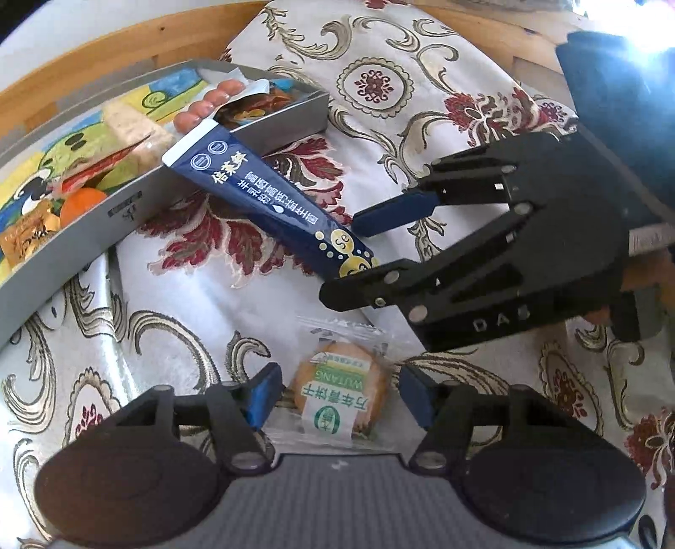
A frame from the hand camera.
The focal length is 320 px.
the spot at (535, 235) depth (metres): 0.097
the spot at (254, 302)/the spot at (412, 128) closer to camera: spot at (254, 302)
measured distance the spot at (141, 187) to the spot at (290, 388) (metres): 0.144
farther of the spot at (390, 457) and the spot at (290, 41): spot at (290, 41)
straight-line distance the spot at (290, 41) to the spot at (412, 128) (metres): 0.185
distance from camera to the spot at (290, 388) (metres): 0.162
